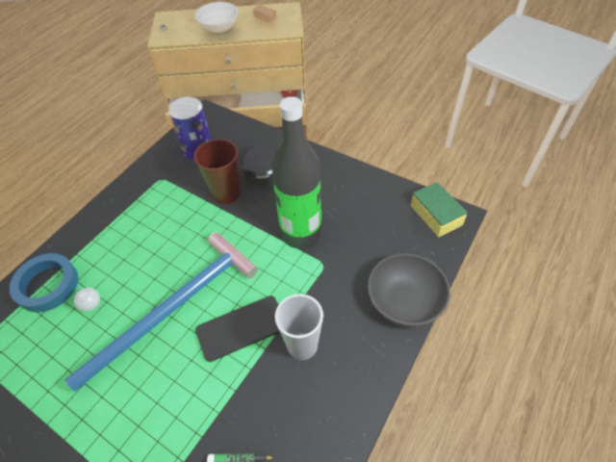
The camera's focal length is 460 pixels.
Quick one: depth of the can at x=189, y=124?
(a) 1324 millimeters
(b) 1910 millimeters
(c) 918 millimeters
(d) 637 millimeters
(c) 918 millimeters

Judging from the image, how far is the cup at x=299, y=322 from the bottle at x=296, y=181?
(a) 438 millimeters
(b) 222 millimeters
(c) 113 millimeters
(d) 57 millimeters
(b) 222 millimeters

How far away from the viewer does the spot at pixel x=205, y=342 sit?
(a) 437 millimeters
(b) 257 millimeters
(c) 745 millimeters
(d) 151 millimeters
(c) 745 millimeters

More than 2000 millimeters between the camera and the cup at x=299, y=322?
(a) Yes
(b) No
(b) No

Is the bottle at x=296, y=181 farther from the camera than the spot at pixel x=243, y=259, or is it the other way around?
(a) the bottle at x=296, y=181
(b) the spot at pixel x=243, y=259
(b) the spot at pixel x=243, y=259

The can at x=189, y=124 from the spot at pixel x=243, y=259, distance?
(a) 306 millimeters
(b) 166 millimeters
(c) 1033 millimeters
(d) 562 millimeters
(a) 306 millimeters

